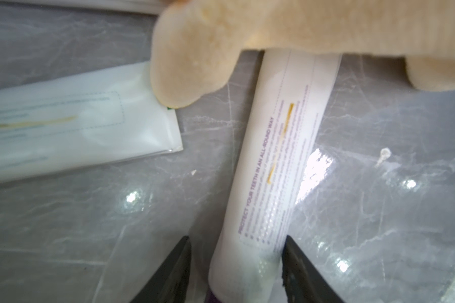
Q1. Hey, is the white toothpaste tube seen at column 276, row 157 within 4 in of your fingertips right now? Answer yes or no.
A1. Yes.

